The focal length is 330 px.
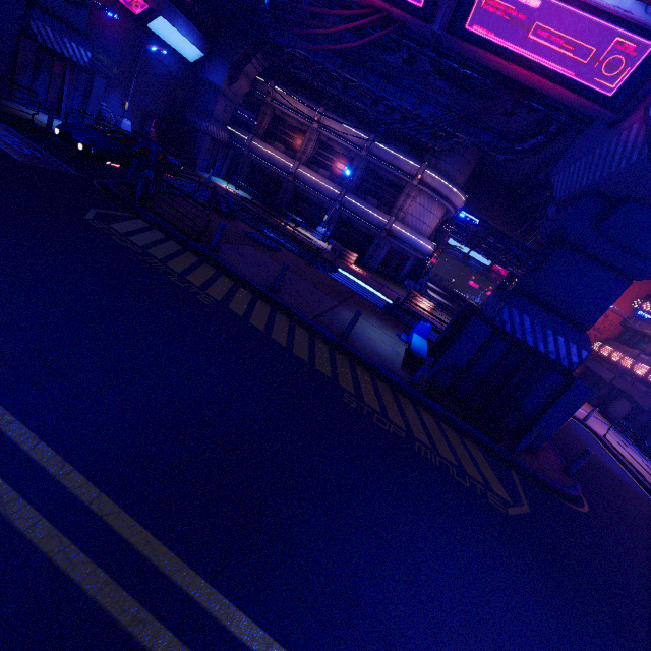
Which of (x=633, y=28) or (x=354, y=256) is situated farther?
(x=354, y=256)

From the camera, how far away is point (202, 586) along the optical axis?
3.26 metres

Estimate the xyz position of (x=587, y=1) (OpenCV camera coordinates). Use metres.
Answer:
(5.32, -6.58, 6.61)

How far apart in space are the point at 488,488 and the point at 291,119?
31.6 meters

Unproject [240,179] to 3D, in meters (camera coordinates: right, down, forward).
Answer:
(-8.12, -13.96, 31.12)

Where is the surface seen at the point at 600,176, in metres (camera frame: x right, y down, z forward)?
(7.35, -3.98, 8.70)

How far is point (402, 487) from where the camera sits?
6.12 m

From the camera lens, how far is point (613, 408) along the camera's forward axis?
25391mm

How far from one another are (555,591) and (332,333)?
25.2 feet

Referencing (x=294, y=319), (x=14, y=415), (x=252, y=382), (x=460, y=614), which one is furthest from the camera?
(x=294, y=319)

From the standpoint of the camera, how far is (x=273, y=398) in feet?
21.2

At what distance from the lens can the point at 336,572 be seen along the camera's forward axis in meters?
4.08

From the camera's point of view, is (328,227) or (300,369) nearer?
(300,369)

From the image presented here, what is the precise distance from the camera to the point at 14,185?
8.59 metres

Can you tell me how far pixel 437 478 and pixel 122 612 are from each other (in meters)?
5.94

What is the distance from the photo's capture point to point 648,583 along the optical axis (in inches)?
303

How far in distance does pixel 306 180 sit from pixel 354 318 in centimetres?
2229

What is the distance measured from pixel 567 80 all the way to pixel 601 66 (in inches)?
24.8

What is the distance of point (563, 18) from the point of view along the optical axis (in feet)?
23.1

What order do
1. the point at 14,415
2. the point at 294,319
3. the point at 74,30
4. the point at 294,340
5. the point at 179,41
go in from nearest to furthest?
the point at 14,415 < the point at 294,340 < the point at 294,319 < the point at 74,30 < the point at 179,41

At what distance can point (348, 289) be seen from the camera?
17609 mm

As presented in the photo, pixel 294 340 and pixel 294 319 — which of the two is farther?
pixel 294 319

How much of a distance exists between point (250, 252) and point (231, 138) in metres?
22.2
